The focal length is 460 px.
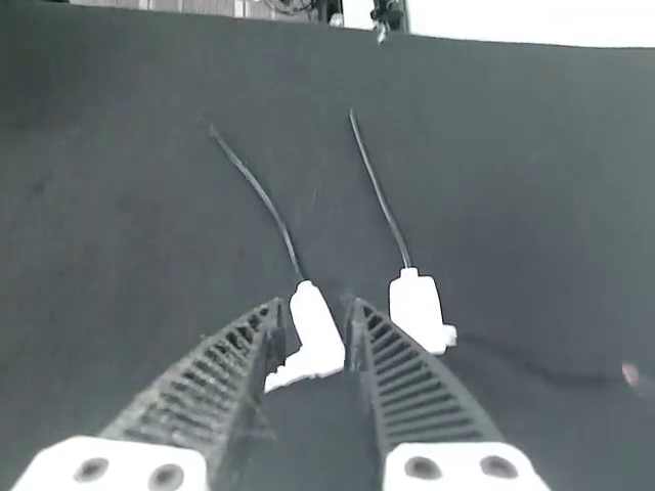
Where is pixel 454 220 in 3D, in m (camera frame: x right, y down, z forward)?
(0.095, -0.013, 0.330)

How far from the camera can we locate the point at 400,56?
1.152 feet

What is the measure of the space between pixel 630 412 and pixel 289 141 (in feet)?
0.987

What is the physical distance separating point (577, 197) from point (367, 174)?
16.0cm

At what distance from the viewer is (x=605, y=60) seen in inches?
14.90

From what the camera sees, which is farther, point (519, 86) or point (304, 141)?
point (519, 86)

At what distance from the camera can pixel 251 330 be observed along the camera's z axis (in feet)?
0.378

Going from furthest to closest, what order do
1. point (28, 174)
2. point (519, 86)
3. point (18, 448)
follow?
point (519, 86)
point (28, 174)
point (18, 448)

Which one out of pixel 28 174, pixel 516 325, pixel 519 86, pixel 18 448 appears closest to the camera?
pixel 18 448

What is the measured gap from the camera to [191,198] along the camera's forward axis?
0.305 m

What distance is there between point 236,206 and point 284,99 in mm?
85

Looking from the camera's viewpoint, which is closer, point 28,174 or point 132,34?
point 28,174

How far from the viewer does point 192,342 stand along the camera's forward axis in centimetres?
28.8

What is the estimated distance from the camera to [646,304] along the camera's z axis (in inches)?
13.28

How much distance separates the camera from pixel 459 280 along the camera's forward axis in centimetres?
32.1

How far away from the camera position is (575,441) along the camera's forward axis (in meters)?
0.309

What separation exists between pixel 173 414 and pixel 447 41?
1.158 feet

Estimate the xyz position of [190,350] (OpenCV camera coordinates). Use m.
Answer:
(-0.081, 0.069, 0.287)

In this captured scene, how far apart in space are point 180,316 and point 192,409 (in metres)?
0.213

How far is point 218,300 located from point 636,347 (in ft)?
0.958

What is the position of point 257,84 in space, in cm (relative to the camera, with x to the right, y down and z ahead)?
(-4.5, -11.0, 33.0)

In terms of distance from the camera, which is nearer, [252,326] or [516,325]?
[252,326]

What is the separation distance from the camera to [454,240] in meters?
0.327
